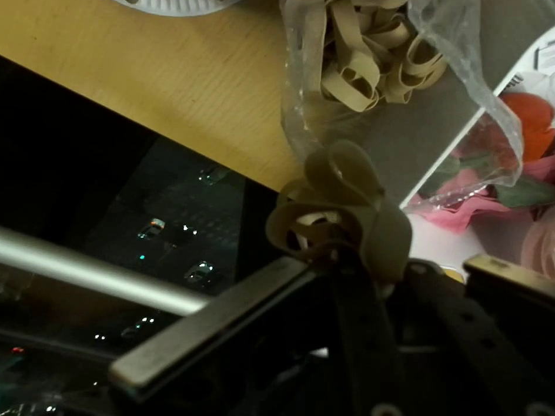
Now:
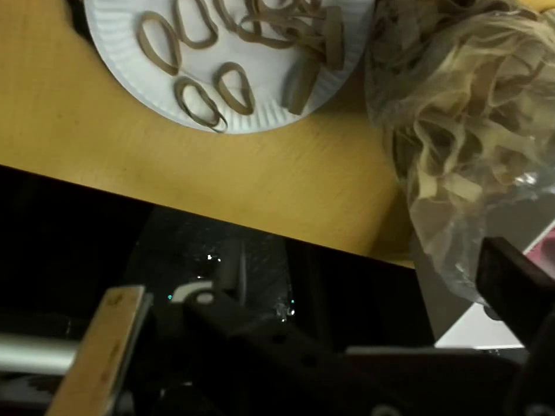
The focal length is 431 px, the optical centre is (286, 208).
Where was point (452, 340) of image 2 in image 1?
hidden
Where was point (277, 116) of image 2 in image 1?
[199, 0]
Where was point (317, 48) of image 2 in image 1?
out of view
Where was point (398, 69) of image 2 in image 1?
out of view
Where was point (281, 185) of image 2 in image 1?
[206, 94]
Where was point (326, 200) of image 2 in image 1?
[254, 122]
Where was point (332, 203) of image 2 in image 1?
[261, 127]
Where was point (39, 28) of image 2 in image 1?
out of view
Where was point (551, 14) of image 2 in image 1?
out of view
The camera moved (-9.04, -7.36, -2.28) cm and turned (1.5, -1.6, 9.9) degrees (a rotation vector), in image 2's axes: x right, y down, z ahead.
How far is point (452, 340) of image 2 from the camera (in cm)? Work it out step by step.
In image 1: hidden, so can't triangulate
Estimated depth ≈ 56.4 cm
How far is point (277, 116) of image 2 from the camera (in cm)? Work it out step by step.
In image 1: (199, 0)
Lens distortion: small
With the camera's turn undone = (199, 0) rotated by (-1.5, 1.6, -9.9) degrees = (180, 32)
Disparity in x = 180 − 277 = -97 px
Pixels from centre = 180 − 286 = -106 px
Depth = (focal length × move right − pixels from centre × move ahead) ÷ disparity = (431 × (-9.04) − (-106) × (-2.28)) ÷ (-97) = (-3896.24 − 241.68) ÷ (-97) = -4137.92 ÷ (-97) = 42.7 cm
